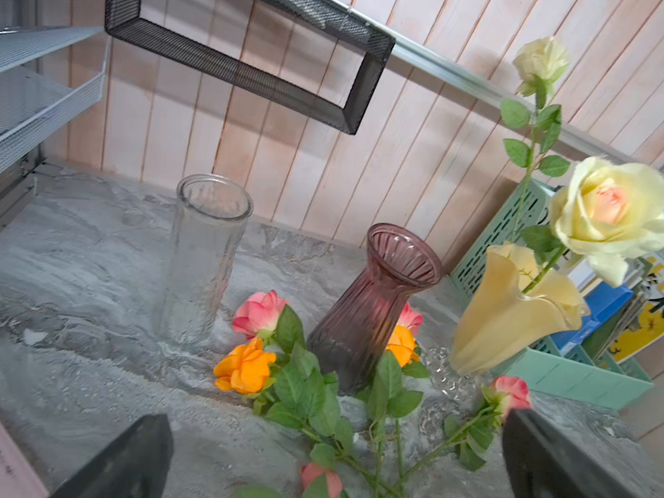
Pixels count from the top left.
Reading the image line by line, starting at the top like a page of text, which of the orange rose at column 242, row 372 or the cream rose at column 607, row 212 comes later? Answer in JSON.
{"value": "the orange rose"}
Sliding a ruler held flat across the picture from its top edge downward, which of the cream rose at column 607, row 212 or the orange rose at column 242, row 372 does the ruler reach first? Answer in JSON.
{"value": "the cream rose"}
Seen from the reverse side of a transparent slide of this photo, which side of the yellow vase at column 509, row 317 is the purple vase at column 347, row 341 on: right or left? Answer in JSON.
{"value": "right"}
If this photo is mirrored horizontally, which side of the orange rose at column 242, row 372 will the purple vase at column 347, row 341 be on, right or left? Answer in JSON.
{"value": "left"}
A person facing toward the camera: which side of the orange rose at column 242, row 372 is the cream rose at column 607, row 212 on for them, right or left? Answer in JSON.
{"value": "left"}
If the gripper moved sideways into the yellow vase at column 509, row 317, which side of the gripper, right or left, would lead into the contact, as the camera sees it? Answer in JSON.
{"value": "right"}
